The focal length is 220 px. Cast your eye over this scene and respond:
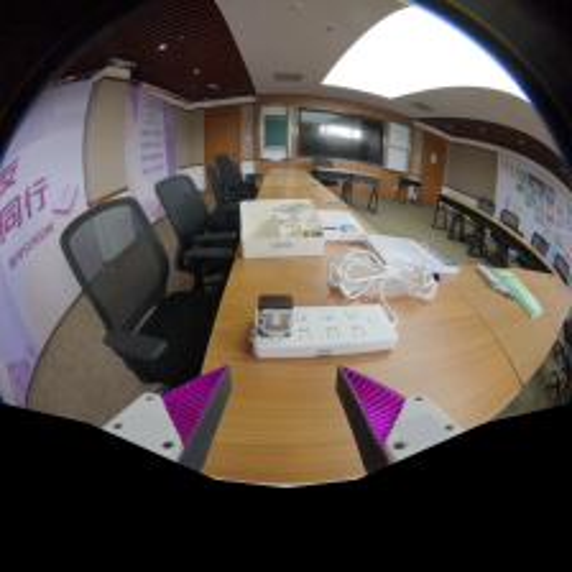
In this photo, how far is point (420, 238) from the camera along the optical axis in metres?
2.977

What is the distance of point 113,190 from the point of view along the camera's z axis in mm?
1814

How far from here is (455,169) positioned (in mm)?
4604

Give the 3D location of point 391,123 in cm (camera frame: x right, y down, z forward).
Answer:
(285.1, -435.4, 429.0)

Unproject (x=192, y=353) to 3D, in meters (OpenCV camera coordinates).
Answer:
(-0.317, 0.233, 0.687)

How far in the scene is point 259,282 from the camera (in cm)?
47.8

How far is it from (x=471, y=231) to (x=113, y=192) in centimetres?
681.0

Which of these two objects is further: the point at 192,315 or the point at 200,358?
the point at 192,315

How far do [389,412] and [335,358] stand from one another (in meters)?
0.232

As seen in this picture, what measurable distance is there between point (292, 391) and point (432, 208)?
24.306 feet

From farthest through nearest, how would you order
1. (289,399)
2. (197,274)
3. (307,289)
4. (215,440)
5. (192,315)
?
(197,274), (192,315), (307,289), (289,399), (215,440)

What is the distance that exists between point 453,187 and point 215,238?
7.384 meters

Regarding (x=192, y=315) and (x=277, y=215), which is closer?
(x=277, y=215)

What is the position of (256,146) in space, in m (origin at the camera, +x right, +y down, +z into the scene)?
(-0.730, -3.391, 4.696)

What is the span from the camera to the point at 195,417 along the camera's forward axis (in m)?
0.083

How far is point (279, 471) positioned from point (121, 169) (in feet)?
10.173

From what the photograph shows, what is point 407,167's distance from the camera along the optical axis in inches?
197.11

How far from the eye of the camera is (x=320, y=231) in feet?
1.937

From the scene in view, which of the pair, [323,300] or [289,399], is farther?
[323,300]

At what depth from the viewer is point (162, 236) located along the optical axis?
2821mm

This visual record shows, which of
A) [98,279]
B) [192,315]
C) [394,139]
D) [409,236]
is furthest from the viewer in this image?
[394,139]

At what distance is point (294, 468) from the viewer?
0.174 m

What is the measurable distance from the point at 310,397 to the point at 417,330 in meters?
0.240
